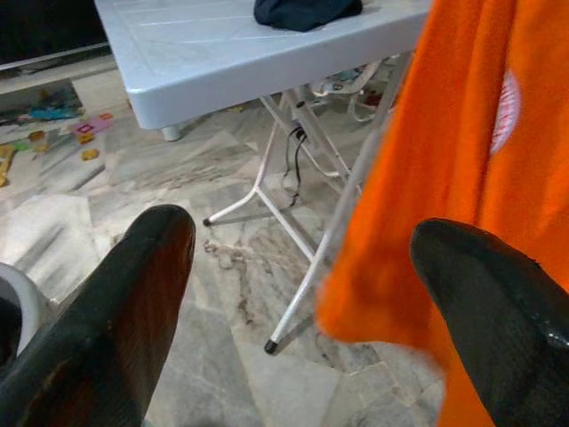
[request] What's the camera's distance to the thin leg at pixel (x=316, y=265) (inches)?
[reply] 36.1
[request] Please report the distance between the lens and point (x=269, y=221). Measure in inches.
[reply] 49.4
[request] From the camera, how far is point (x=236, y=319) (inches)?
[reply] 38.6
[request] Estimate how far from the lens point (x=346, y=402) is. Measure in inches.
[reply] 31.9
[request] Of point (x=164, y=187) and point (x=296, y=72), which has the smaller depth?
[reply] point (x=296, y=72)
